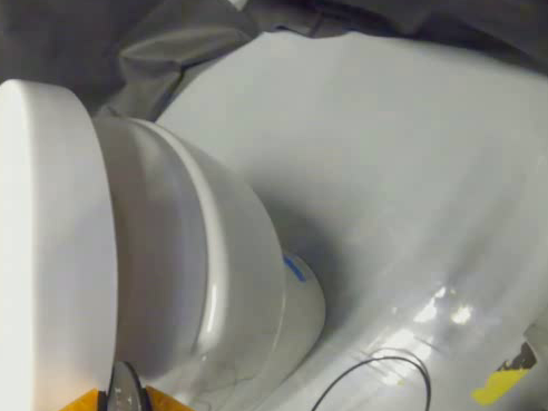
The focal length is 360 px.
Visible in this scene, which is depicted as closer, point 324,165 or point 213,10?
point 324,165

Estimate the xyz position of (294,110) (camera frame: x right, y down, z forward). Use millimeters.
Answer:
(52, -201, 662)

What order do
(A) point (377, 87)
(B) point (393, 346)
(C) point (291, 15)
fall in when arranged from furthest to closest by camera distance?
(C) point (291, 15)
(A) point (377, 87)
(B) point (393, 346)

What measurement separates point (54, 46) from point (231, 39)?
41.0cm

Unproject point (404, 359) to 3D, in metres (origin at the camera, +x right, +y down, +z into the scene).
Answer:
(0.202, 0.216, 0.426)

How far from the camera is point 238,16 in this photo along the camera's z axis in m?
0.781

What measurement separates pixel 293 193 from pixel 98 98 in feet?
1.855

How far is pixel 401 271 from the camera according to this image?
0.481m

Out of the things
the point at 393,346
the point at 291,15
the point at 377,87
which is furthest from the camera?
the point at 291,15

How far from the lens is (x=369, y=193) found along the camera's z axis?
545 millimetres

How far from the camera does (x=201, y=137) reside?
76.5 cm

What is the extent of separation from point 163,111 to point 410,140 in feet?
2.044

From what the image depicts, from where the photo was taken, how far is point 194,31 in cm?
75.4

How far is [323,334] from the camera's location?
506 millimetres

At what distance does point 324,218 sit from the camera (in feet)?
1.872

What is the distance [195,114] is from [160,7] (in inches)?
12.37

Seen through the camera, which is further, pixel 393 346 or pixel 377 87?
pixel 377 87

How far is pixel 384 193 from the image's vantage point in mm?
532

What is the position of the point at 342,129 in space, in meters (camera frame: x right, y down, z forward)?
(0.127, -0.146, 0.600)

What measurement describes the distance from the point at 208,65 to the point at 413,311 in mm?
744

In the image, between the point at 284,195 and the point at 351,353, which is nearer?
the point at 351,353

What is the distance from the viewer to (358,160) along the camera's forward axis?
22.41 inches

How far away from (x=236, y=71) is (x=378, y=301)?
60.7 cm
